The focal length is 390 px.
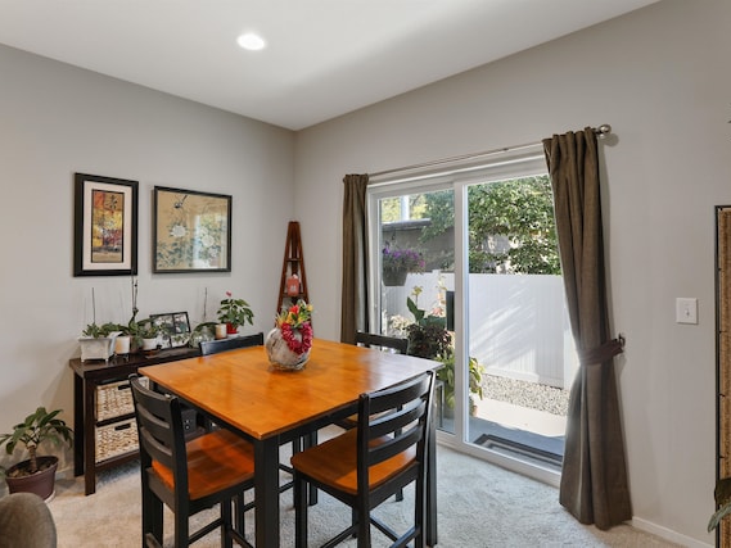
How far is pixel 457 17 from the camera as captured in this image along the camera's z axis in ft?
7.03

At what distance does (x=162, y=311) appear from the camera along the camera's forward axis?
121 inches

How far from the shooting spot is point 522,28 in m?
2.24

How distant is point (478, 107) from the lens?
2.68 meters

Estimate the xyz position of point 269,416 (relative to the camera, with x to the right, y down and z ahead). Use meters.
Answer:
(-0.33, 0.49, 1.34)

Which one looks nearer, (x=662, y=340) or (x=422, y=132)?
(x=662, y=340)

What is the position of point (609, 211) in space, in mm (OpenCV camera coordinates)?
(1347, -347, 2157)

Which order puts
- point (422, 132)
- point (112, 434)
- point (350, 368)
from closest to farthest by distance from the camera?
point (350, 368) → point (112, 434) → point (422, 132)

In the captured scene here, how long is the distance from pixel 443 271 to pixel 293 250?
1632 mm

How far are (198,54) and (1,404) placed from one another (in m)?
2.51

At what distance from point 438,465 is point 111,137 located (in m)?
3.29

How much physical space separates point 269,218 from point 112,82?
1.58 meters

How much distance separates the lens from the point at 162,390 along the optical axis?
1821 mm

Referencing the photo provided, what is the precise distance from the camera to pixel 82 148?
8.80 feet

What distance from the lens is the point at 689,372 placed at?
1938 mm

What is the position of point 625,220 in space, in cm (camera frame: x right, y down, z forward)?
(140, -29, 211)

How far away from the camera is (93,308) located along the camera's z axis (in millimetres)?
2742

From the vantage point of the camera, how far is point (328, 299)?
12.2 feet

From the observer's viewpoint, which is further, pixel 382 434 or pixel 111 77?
pixel 111 77

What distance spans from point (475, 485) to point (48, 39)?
3.77m

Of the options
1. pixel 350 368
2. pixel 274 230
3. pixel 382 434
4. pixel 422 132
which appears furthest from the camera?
pixel 274 230

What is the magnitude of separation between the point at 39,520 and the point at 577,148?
2.59 metres

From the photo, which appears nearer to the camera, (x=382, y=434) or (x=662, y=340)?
(x=382, y=434)
